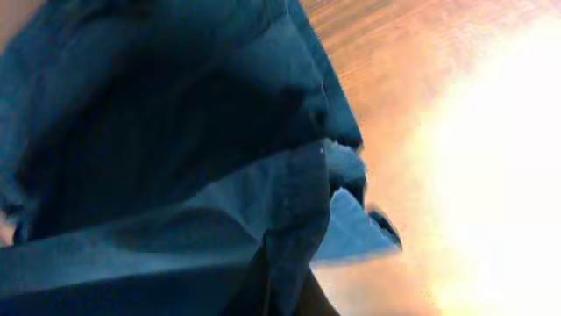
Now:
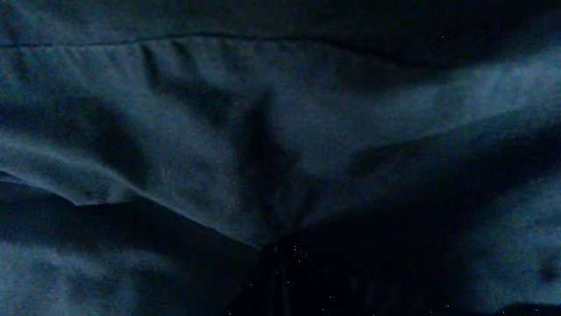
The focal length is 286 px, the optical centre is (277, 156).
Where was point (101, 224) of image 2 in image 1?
[91, 107]
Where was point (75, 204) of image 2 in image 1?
[77, 108]
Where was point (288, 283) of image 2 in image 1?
on the gripper
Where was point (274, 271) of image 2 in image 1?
on the gripper
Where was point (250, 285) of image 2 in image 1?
on the gripper
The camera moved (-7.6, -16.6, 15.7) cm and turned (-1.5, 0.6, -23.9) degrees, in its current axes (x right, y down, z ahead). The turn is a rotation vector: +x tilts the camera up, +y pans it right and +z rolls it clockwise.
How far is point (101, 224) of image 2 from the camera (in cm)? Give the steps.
Match in image 1: (91, 107)
Lens distortion: small
Corrected for the turn = (91, 107) rotated by (1.5, -0.6, 23.9) degrees = (123, 26)
Parallax in y = 26 - 224 = -198 px
Pixels from centre = 26 - 156 = -130 px
Depth = (focal length * move down - pixels from centre * move ahead) / parallax = (286 * (-16.6) - (-130) * 15.7) / (-198) = (-4747.6 - (-2041)) / (-198) = -2706.6 / (-198) = 13.7 cm
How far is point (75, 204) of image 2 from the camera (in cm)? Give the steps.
Match in image 1: (77, 108)
Lens distortion: small
Corrected for the turn = (77, 108) rotated by (1.5, -0.6, 23.9) degrees = (110, 21)
Parallax in y = 21 - 204 = -183 px
Pixels from centre = 21 - 156 = -135 px
Depth = (focal length * move down - pixels from centre * move ahead) / parallax = (286 * (-16.6) - (-135) * 15.7) / (-183) = (-4747.6 - (-2119.5)) / (-183) = -2628.1 / (-183) = 14.4 cm
